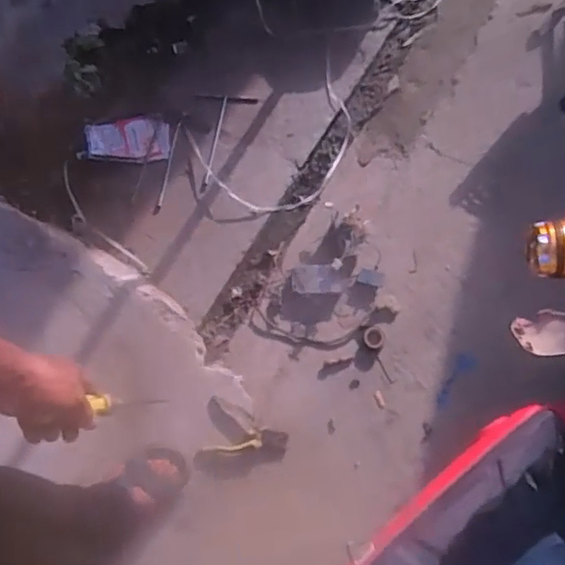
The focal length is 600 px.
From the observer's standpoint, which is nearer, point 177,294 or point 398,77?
point 177,294

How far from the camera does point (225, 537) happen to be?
4.294 ft

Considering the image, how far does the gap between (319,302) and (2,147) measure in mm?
875

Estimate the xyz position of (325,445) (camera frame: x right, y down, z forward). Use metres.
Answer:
(0.098, 0.367, 1.396)

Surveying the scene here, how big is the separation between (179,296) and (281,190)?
38.0cm

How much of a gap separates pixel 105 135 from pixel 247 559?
111.6 centimetres

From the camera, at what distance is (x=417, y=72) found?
170.0 cm

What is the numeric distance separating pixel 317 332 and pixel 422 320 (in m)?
0.247

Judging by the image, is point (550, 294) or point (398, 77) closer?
point (550, 294)

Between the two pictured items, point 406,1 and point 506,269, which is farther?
point 406,1

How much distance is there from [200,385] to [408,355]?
483 millimetres

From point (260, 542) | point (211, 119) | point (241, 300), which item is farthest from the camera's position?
point (211, 119)

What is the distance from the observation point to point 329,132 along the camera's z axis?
1634 mm

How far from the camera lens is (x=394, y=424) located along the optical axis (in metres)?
1.386

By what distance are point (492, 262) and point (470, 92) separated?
0.536 m

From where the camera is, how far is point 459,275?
4.742 ft

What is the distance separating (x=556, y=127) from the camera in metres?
1.502

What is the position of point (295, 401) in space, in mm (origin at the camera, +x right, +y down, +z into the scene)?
(30, 276, 1431)

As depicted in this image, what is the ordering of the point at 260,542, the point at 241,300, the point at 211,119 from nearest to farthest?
1. the point at 260,542
2. the point at 241,300
3. the point at 211,119

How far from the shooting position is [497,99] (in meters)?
1.618

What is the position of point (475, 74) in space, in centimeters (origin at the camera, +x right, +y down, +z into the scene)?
(54.8, -59.0, 167.2)

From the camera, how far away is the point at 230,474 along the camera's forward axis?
1.365 meters

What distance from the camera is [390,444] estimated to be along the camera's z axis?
1.377m
